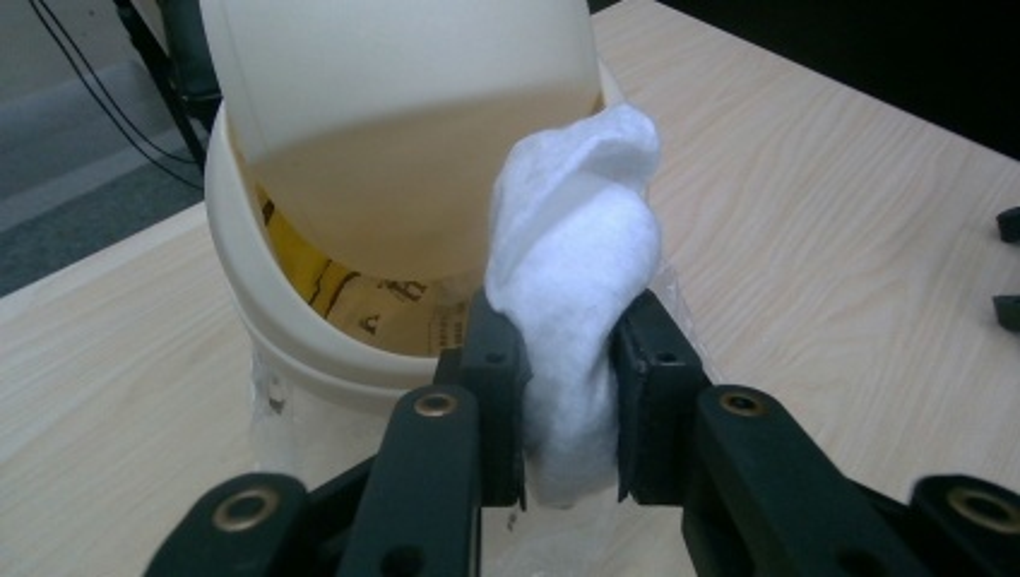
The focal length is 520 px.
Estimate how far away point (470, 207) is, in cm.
15.2
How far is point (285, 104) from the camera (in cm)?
11.9
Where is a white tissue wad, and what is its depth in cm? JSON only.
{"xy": [578, 313], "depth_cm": 8.5}
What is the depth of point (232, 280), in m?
0.13
